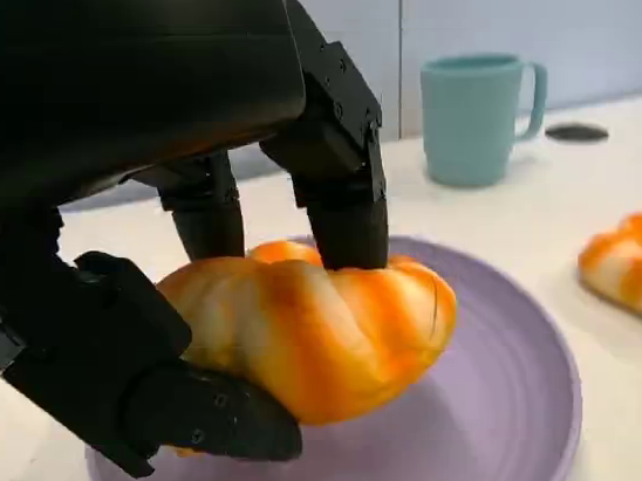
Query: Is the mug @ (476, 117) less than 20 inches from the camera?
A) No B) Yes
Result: B
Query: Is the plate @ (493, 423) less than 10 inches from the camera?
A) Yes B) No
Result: A
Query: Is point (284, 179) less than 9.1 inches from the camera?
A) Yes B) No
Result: B
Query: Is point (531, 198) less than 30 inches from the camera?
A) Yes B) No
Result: A
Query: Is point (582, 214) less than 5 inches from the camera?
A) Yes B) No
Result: B
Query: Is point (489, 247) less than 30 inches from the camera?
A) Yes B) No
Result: A
